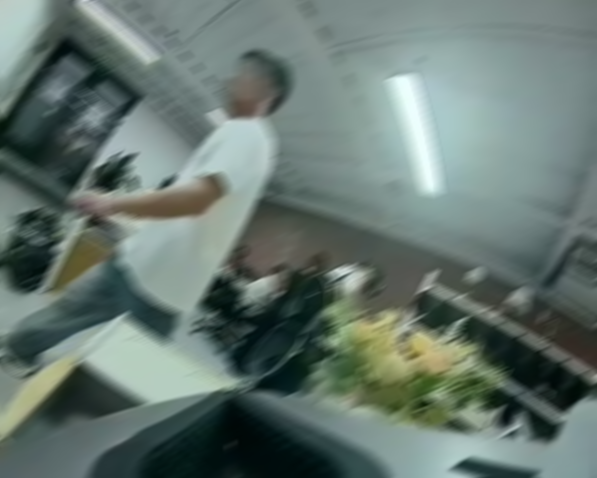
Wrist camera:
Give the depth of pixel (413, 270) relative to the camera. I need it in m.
Maybe 3.22 m.

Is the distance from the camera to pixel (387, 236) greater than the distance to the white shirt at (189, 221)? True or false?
True.

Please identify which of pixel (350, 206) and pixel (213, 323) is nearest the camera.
Pixel (213, 323) is nearer.

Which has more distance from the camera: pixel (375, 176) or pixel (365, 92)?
My answer is pixel (375, 176).

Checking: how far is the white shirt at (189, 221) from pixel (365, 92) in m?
Somewhere around 2.22 m.

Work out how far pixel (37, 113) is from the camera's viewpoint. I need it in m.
I'd estimate 2.43 m.

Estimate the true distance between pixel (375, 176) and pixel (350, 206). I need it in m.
I get 1.10 m.

